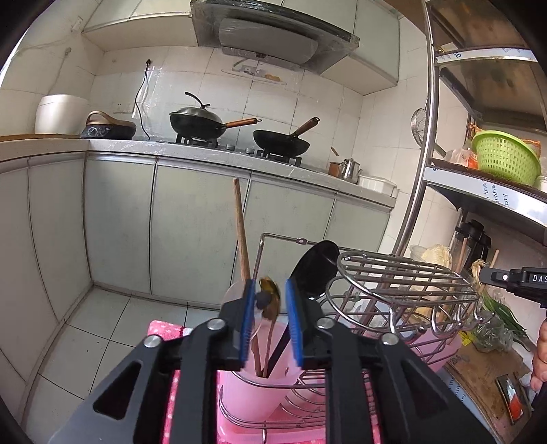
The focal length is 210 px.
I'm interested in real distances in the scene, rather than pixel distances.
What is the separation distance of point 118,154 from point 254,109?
907 millimetres

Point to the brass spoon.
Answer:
(274, 302)

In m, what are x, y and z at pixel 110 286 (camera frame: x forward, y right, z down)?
(0.848, -0.855, 0.288)

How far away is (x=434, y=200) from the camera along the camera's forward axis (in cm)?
75.0

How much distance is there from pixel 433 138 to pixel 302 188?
57.4cm

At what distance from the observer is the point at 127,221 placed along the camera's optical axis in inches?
30.17

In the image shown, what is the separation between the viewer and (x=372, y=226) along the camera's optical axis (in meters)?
1.033

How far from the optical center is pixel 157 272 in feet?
2.884

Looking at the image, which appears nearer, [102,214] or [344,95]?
[102,214]

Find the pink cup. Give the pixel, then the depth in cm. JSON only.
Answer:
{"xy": [251, 403], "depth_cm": 12.7}

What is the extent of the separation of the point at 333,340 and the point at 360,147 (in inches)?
61.94

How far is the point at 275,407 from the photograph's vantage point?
0.147m

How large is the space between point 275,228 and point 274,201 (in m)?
0.120

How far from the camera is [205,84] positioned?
3.583 feet

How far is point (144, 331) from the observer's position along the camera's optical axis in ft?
2.451

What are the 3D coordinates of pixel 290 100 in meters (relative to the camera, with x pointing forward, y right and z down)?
(1.244, 0.128, -0.903)

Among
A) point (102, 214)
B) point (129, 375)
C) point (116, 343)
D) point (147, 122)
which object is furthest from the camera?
point (147, 122)

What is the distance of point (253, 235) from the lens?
91.4 centimetres

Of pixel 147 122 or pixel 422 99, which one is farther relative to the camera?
pixel 147 122
